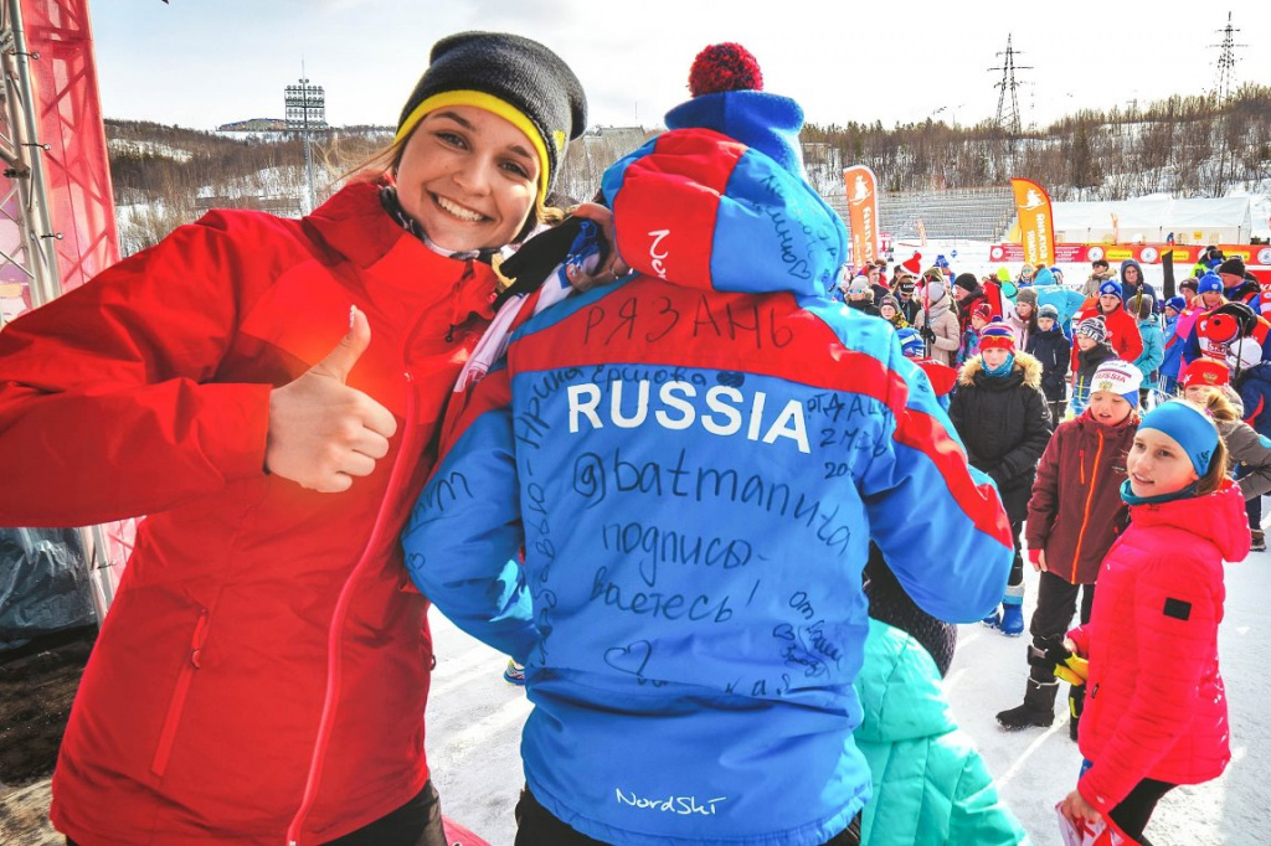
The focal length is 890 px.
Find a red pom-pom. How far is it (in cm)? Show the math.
Position in the image: (725, 70)
Edges: (689, 72), (757, 68)
Size in pixels = √((757 − 689)² + (72 − 68)²) = 68 px
Actual size ≈ 9.1 cm
Distance = focal length × actual size / size in pixels = 890 × 9.1 / 68 = 119.1 cm
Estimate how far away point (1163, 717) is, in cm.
189.2
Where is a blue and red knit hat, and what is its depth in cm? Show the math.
Position in the image: (740, 106)
Edges: (693, 68), (802, 153)
Size in pixels = √((802 − 693)² + (153 − 68)²) = 138 px
Actual size ≈ 18.0 cm
Distance = focal length × actual size / size in pixels = 890 × 18.0 / 138 = 116.1 cm
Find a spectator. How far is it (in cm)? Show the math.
Position in the image: (1156, 627)
Edges: (1128, 836), (1189, 406)
Size in pixels = √((1189 − 1128)² + (836 − 406)²) = 434 px
Actual size ≈ 100.5 cm
Distance = focal length × actual size / size in pixels = 890 × 100.5 / 434 = 206.1 cm
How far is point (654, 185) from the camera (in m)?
1.04
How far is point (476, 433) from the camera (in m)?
1.17
